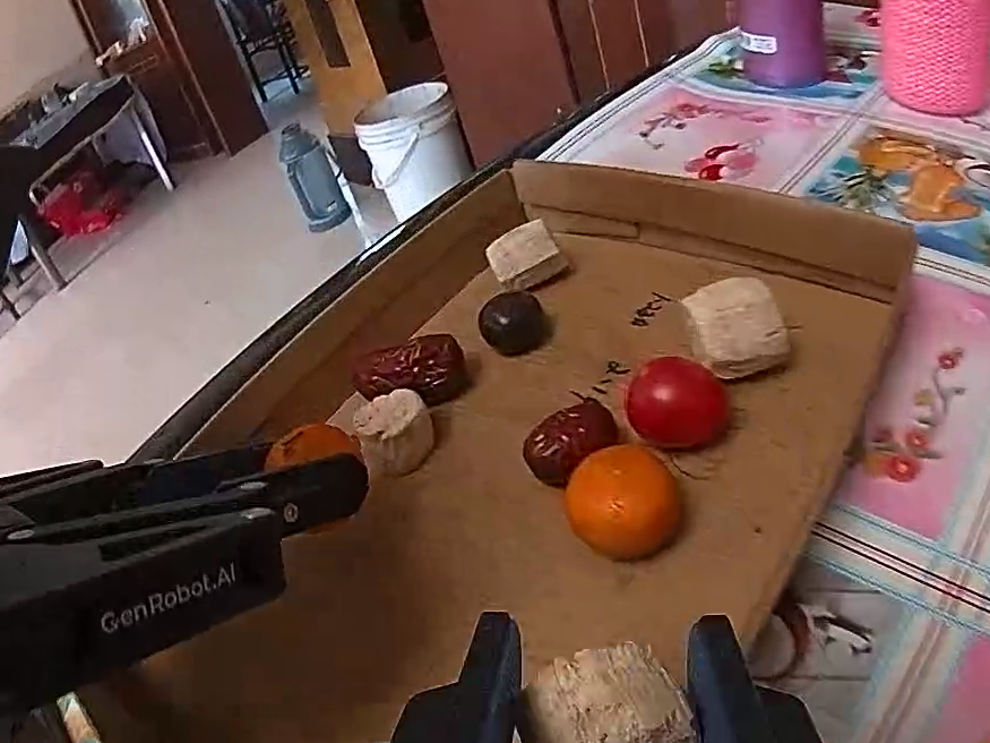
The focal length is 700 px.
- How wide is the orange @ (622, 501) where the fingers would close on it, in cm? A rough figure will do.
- 3 centimetres.
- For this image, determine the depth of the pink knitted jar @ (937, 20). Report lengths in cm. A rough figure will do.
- 33 centimetres.
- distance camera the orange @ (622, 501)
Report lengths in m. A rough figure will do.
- 0.19 metres.
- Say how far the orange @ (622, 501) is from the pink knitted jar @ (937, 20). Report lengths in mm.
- 365 millimetres.
